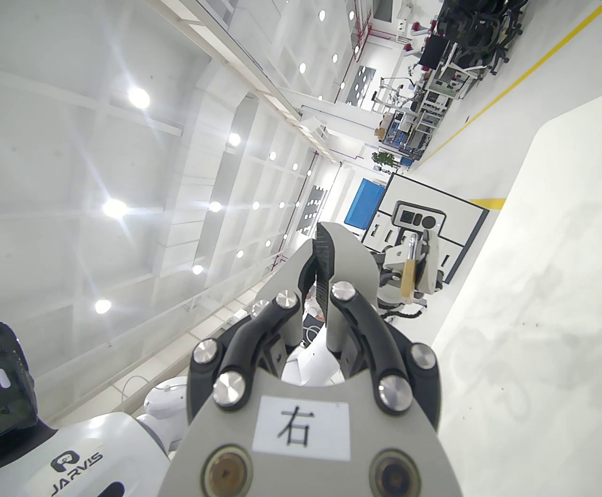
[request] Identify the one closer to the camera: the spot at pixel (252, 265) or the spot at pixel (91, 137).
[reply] The spot at pixel (91, 137).
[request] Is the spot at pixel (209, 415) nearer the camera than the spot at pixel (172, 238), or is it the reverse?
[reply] The spot at pixel (209, 415).
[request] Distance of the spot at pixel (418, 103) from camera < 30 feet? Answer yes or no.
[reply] Yes.
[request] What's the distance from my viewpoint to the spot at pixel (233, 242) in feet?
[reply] 18.4 feet.
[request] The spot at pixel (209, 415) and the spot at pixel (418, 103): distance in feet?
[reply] 23.4 feet.
